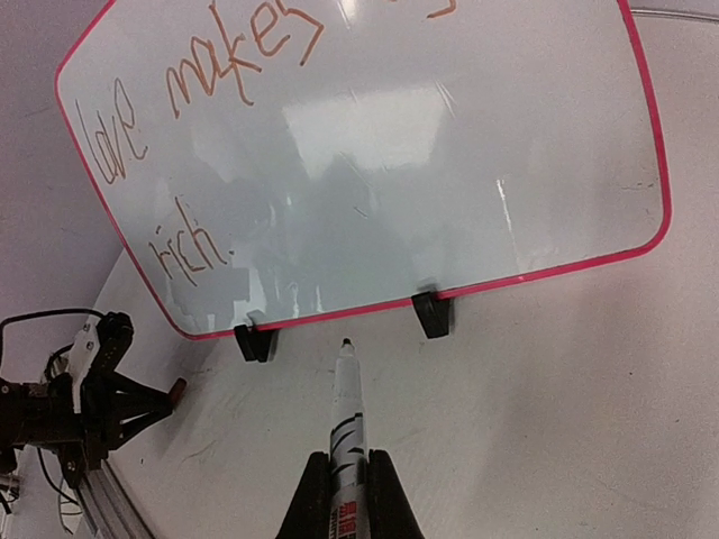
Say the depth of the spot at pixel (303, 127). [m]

The depth is 0.218 m.

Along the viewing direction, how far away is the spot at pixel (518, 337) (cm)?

Somewhere near 22.9 cm.

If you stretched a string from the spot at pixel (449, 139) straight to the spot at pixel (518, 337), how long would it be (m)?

Approximately 0.129 m.

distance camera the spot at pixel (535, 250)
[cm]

It's 21.0 cm away.

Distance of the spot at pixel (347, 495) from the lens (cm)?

About 7.8 cm from the camera.

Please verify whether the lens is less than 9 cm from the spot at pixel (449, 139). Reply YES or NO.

NO

